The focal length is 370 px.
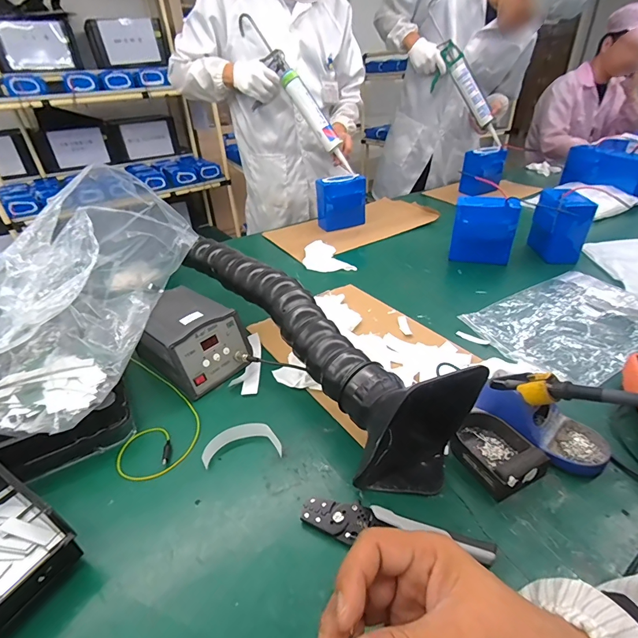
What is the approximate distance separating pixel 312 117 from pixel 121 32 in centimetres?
161.8

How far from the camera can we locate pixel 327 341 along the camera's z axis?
51.4cm

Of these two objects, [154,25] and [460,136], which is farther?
[154,25]

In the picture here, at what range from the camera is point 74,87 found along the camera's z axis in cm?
161.3

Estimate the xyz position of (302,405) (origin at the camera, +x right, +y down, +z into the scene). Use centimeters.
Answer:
(-2.5, 13.2, 55.9)

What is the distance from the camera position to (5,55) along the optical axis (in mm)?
1833

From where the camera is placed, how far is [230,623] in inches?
13.38

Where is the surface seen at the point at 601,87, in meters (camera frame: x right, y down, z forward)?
(1.363, -1.117, 1.784)

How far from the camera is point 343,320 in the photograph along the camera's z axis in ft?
2.366

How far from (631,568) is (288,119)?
1.157 metres

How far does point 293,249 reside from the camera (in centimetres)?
100.7

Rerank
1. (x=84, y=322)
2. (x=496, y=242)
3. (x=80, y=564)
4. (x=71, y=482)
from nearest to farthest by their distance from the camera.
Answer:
(x=80, y=564)
(x=71, y=482)
(x=84, y=322)
(x=496, y=242)

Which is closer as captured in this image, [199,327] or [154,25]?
[199,327]

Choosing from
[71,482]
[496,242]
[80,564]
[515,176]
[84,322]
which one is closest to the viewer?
[80,564]

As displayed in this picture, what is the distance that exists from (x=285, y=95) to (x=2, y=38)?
1.772m

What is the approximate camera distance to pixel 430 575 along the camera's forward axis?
205mm

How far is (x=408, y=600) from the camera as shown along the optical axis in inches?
8.32

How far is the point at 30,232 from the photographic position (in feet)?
1.382

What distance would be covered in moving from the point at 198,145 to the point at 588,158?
82.81 inches

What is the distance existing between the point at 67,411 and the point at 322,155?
974 millimetres

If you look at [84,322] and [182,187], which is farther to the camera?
[182,187]

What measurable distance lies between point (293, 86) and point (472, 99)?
0.622 meters

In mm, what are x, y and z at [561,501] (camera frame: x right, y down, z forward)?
(272, 205, 415)
